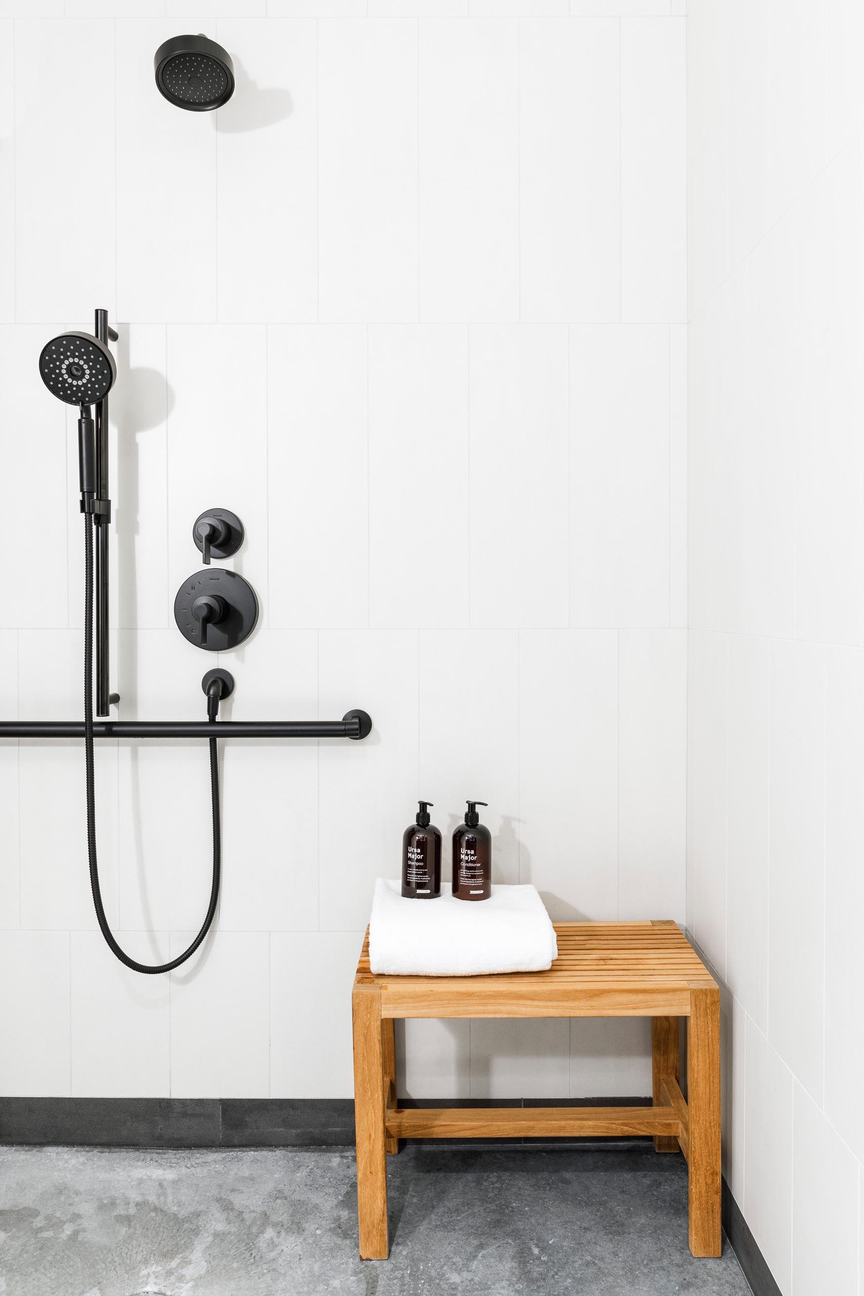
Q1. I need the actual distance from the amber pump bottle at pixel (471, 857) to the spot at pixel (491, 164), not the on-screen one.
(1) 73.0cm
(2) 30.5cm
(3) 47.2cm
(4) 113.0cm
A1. (4) 113.0cm

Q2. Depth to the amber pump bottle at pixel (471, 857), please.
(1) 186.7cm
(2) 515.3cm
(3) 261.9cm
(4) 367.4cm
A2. (1) 186.7cm

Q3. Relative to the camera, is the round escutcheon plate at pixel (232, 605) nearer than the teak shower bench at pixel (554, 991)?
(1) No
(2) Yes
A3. (1) No

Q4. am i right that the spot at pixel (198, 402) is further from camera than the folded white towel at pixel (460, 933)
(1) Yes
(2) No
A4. (1) Yes

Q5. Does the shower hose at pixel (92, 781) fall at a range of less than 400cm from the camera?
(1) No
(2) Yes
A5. (2) Yes

